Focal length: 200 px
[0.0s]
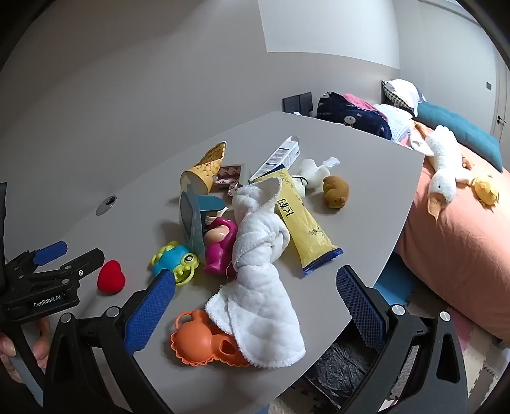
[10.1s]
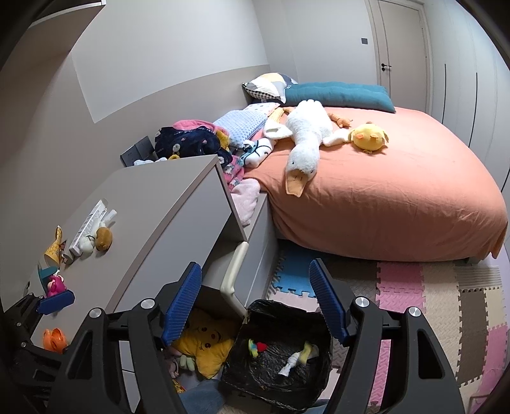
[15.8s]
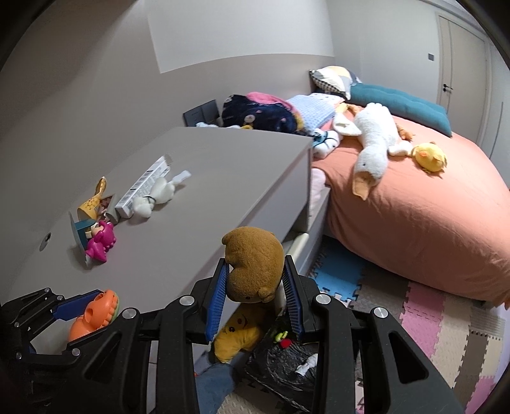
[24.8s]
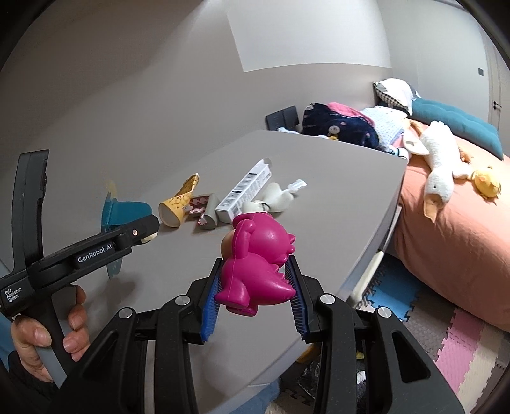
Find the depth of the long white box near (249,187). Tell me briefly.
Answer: Looks like 325 millimetres.
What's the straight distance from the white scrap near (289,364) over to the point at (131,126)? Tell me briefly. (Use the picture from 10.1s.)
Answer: ~1171 millimetres
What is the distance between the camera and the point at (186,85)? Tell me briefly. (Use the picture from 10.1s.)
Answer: 899 millimetres from the camera.
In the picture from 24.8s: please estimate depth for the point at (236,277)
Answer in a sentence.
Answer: It's roughly 88 millimetres from the lens.
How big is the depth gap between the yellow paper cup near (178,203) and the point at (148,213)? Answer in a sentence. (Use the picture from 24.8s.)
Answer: The yellow paper cup near (178,203) is 128 millimetres farther back.
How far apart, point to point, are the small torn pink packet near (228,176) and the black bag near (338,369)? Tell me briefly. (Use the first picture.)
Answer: 828 millimetres or so.
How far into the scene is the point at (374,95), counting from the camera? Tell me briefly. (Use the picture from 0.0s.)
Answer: Depth: 1119 millimetres.
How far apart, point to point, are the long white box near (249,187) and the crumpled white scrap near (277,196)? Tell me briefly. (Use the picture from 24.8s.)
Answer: About 60 millimetres.
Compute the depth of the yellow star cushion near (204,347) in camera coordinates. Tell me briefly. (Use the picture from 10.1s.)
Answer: 679 millimetres, roughly.
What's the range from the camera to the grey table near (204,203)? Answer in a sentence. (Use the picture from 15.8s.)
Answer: I'd say 284 millimetres.
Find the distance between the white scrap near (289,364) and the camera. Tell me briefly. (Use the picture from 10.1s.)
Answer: Looks like 598 millimetres.
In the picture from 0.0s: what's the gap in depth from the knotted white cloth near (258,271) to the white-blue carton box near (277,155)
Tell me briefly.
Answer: Roughly 157 millimetres.
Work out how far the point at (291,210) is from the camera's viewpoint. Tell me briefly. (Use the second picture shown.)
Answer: Approximately 834 millimetres.
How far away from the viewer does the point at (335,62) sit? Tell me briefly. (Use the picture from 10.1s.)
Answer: Depth: 1883 millimetres.
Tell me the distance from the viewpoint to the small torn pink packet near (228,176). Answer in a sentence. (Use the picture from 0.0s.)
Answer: It's roughly 311 millimetres from the lens.
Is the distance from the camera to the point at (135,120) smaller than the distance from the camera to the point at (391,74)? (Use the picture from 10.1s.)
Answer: yes
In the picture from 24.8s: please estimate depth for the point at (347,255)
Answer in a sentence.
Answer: That's 213 millimetres.
